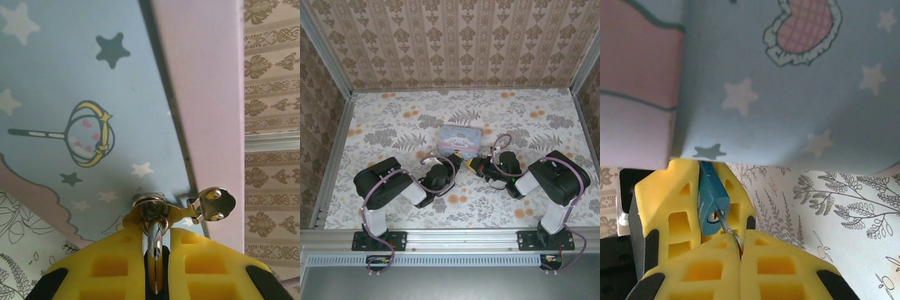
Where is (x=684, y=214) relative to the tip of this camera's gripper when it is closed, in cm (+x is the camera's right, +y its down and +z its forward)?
(-2.7, -0.6, 1.9)

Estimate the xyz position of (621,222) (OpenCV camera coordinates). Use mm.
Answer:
(-98, 56, 180)

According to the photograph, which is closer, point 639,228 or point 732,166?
point 639,228

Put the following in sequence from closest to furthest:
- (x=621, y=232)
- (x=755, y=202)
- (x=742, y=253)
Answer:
1. (x=742, y=253)
2. (x=621, y=232)
3. (x=755, y=202)

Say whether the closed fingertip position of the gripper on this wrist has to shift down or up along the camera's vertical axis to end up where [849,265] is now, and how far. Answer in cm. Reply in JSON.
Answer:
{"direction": "down", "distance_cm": 2.7}

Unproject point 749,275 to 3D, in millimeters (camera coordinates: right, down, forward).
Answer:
(0, 32, 61)

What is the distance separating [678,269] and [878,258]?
9.5 cm

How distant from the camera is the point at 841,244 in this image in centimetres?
14.0

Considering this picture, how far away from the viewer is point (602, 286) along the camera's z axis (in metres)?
0.127

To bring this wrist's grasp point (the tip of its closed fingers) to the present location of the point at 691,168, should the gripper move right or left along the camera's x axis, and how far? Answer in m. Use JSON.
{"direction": "left", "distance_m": 0.022}

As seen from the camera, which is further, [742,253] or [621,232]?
[621,232]

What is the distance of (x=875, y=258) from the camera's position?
11.6cm

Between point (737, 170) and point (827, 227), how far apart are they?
203 millimetres

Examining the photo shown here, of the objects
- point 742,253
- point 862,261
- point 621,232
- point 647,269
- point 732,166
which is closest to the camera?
point 742,253

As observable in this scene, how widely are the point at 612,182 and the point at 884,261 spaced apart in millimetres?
700

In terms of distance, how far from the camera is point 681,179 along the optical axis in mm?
106

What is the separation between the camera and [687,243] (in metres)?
0.111

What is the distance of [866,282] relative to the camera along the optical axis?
0.406 feet

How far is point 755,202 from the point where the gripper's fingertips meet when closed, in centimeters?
18.7

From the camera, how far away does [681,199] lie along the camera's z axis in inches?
4.17

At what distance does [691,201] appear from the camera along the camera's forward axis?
0.355 ft

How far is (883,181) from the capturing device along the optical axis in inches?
4.20

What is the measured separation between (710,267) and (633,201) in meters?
0.075

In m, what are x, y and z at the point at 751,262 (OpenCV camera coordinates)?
(0.000, 0.031, 0.068)

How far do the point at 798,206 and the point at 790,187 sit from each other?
0.052ft

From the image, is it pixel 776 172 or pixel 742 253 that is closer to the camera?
pixel 742 253
